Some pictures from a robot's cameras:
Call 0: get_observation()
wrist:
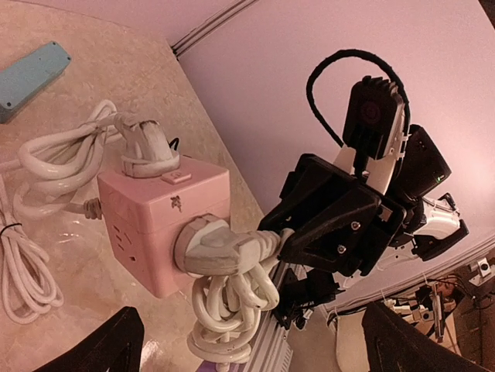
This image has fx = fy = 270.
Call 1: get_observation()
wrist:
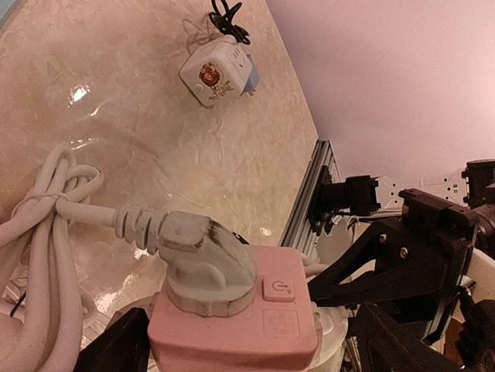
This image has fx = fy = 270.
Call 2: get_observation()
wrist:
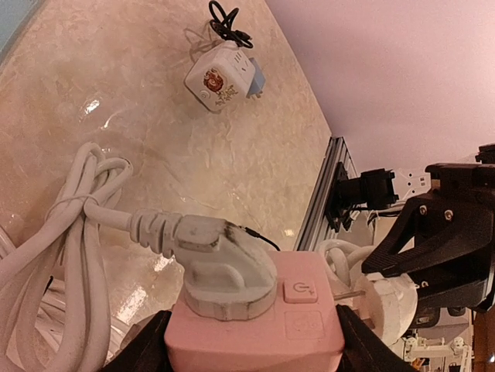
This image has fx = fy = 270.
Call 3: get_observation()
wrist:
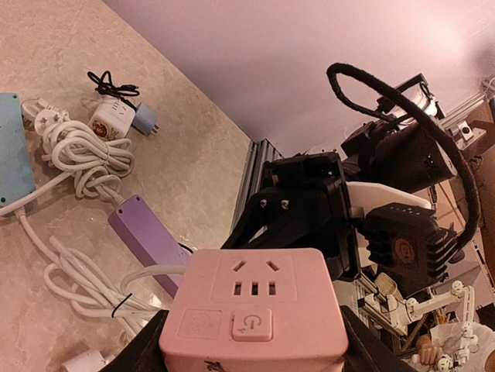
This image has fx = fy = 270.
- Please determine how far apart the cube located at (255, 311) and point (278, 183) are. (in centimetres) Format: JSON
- {"answer_cm": 13.2}
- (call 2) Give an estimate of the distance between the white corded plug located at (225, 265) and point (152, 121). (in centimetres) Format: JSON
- {"answer_cm": 21.1}
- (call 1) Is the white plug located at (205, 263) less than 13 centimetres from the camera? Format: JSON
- {"answer": true}
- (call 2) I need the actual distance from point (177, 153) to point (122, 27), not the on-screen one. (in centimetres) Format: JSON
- {"answer_cm": 15.1}
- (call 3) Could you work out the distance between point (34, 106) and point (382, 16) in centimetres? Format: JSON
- {"answer_cm": 77.6}
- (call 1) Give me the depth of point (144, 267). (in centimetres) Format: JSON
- {"answer_cm": 22.2}
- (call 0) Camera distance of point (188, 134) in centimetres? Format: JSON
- {"answer_cm": 60.6}
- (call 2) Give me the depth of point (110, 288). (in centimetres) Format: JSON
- {"answer_cm": 19.1}
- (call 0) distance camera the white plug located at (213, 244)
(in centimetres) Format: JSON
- {"answer_cm": 13.3}
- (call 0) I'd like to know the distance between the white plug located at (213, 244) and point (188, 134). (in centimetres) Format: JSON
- {"answer_cm": 51.0}
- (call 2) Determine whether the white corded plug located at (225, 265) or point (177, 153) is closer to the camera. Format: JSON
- {"answer": "white corded plug located at (225, 265)"}
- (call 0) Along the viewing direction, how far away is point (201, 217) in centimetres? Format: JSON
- {"answer_cm": 14.1}
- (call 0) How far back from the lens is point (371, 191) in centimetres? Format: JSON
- {"answer_cm": 18.6}
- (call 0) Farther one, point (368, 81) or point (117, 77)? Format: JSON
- {"answer": "point (117, 77)"}
